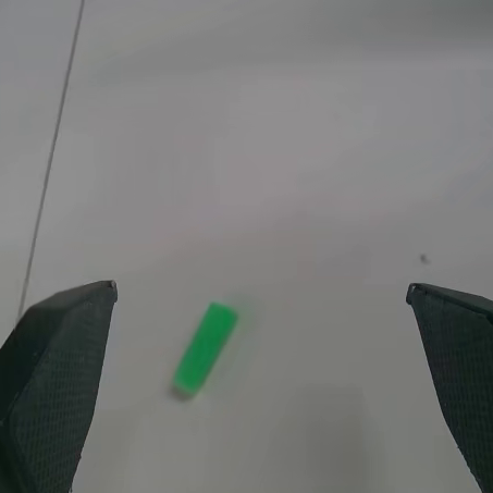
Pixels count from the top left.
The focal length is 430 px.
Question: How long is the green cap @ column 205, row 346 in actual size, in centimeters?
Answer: 3.4 centimeters.

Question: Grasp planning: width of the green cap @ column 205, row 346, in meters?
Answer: About 0.012 meters.

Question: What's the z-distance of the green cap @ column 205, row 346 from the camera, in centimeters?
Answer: The depth is 15.0 centimeters.

